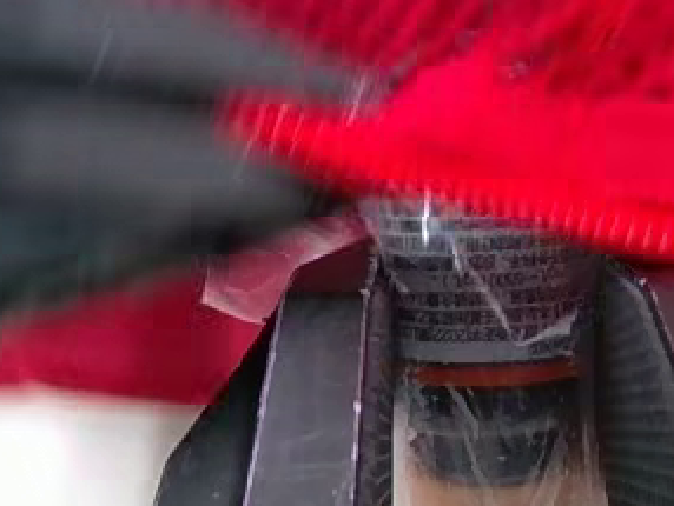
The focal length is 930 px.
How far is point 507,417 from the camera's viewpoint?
0.09m

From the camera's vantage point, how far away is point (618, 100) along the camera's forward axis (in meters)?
0.08

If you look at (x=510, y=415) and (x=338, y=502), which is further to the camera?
(x=510, y=415)

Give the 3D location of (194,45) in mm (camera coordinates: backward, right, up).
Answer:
(-76, -12, 17)

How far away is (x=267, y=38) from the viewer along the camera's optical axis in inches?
3.06

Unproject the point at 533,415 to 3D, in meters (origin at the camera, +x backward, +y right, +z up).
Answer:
(-0.087, 0.019, -0.015)

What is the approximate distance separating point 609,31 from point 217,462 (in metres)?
0.05

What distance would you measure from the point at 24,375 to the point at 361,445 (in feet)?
0.40

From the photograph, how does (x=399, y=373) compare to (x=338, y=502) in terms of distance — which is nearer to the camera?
(x=338, y=502)

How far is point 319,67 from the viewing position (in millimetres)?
78

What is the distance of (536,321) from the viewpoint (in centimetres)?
8.2

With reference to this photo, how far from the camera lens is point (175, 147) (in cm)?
7.4

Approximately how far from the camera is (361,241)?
0.09 meters

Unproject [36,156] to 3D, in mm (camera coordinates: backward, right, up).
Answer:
(-74, -24, 8)

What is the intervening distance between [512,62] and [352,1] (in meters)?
0.02

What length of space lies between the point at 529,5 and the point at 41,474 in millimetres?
124

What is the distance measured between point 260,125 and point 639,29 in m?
0.04

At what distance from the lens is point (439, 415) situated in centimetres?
8.9

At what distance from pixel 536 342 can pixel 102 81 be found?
0.04 m

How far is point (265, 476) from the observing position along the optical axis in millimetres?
63
